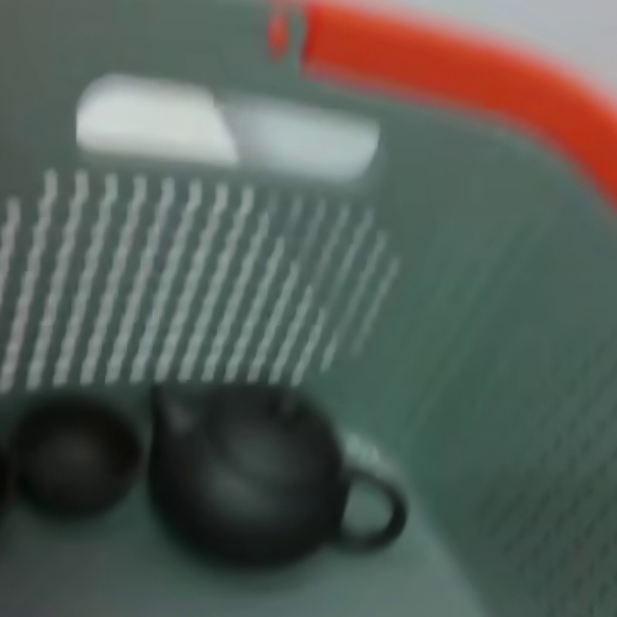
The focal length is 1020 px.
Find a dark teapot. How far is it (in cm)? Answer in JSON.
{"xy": [246, 489], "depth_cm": 38.2}
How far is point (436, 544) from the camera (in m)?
0.448
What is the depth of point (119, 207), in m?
0.345
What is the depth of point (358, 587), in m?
0.411
